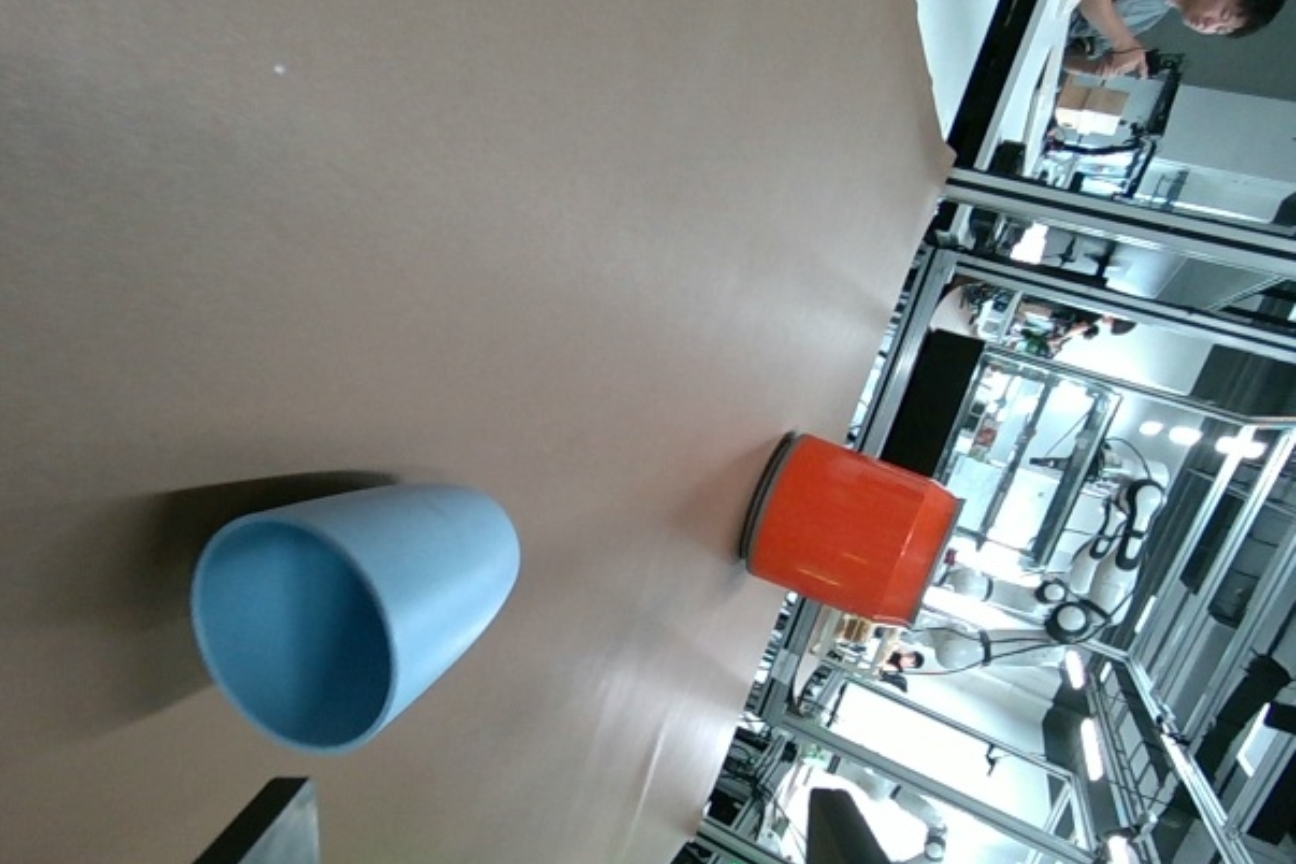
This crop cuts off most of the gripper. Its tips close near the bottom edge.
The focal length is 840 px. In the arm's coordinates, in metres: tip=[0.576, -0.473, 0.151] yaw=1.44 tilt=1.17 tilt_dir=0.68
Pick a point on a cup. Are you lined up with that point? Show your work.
Cup: pixel (357, 611)
Where the gripper would land if lowered straight down: (71, 550)
Offset right in the picture ≈ 0.066 m
Offset up in the picture ≈ -0.087 m
Picture right, in the arm's axes = (cos(yaw), sin(yaw)) = (cos(1.44), sin(1.44)) = (0.130, 0.991)
Picture up, in the arm's axes = (-sin(yaw), cos(yaw)) = (-0.991, 0.130)
Move = offset right × picture right + offset up × picture up = 0.066 × (0.130, 0.991) + (-0.087) × (-0.991, 0.130) = (0.095, 0.054) m
New position = tip + move = (0.576, -0.473) + (0.095, 0.054) = (0.671, -0.419) m
Distance to move = √(0.095² + 0.054²) = 0.109 m
Lined up (within 0.02 m)? 0.109 ≥ 0.02, so no
